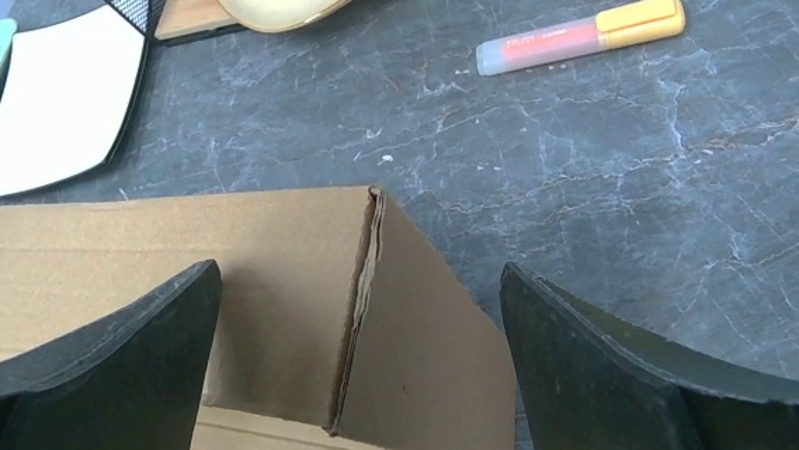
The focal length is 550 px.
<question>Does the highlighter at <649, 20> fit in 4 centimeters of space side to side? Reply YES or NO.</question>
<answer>YES</answer>
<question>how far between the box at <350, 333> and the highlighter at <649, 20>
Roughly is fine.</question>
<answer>~27 centimeters</answer>
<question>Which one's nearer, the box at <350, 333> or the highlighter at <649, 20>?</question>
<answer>the box</answer>
